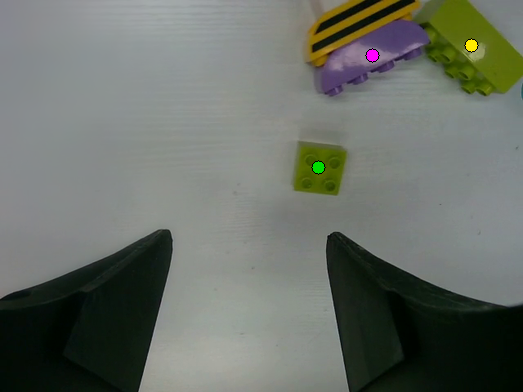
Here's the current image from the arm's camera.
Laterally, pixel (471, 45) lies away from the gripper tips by 4.8 inches to the right.
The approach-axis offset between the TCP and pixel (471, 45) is 3.8 inches.
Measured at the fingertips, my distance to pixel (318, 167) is 3.5 inches.
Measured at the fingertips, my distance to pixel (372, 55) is 4.8 inches.
